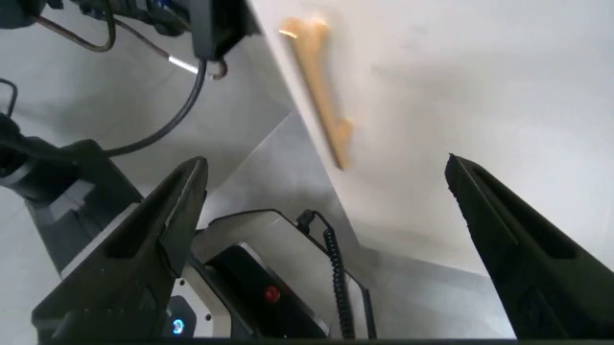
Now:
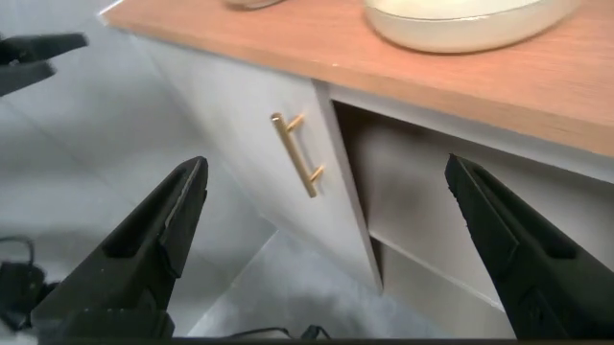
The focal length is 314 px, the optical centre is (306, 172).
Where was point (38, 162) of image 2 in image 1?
out of view
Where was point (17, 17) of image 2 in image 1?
out of view
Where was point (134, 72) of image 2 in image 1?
out of view
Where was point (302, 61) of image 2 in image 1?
out of view
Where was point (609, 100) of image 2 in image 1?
out of view
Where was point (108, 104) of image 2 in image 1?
out of view
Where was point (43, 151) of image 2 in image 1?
out of view
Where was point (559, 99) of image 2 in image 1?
out of view
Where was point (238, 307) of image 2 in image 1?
[247, 186]
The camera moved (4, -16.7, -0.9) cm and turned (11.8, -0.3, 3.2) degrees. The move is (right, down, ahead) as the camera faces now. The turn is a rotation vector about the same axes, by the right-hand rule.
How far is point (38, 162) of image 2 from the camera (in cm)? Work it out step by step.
In image 1: out of view, so can't triangulate
Estimated depth: about 54.4 cm
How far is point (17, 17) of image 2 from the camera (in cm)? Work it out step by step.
In image 1: out of view, so can't triangulate
Estimated depth: about 45.5 cm
